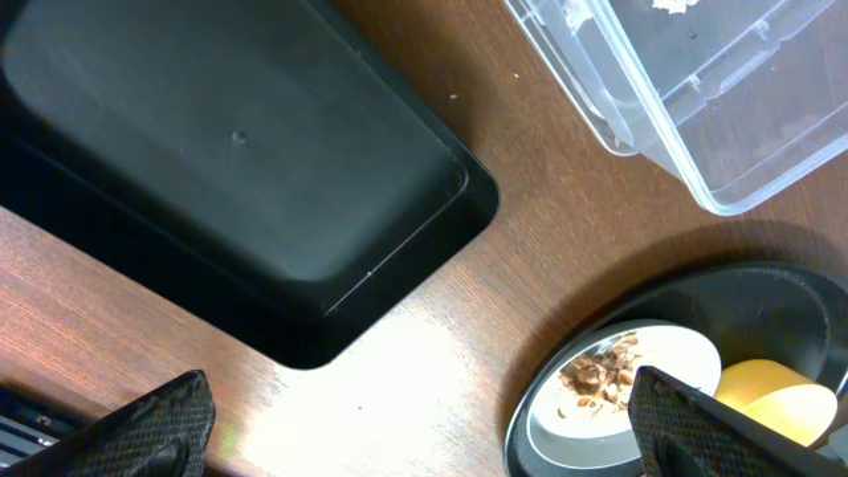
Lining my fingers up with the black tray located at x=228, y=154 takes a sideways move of 4.7 in to the left.
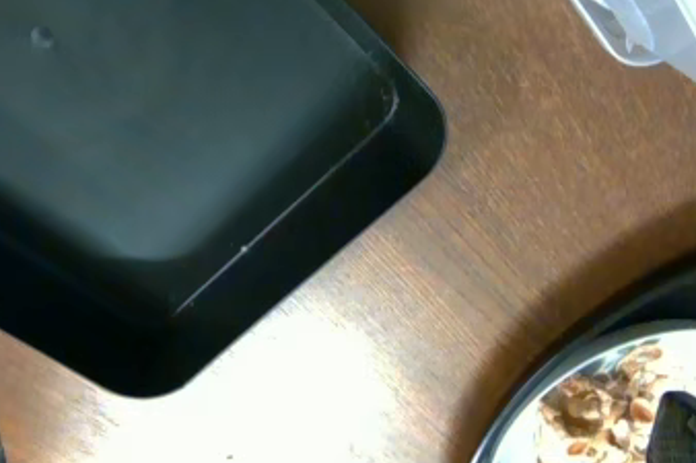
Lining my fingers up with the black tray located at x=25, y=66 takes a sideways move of 4.8 in to the left.
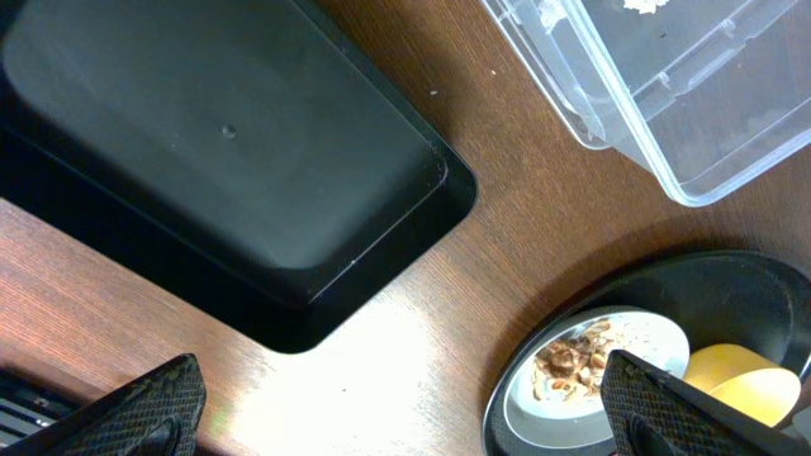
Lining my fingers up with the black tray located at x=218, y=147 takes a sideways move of 4.8 in to the left.
